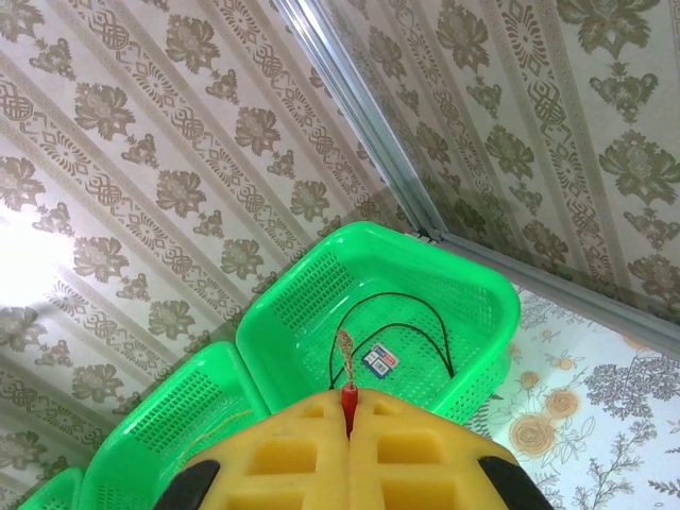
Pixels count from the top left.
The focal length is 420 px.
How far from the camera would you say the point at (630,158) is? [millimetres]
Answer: Approximately 328 mm.
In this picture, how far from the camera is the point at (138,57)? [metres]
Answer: Roughly 0.513 m from the viewpoint.
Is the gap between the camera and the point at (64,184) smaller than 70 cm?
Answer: Yep.
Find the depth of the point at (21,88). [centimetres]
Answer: 47.6 cm or so.
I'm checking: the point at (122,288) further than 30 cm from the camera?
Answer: Yep.
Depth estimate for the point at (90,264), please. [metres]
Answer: Close to 0.562 m.
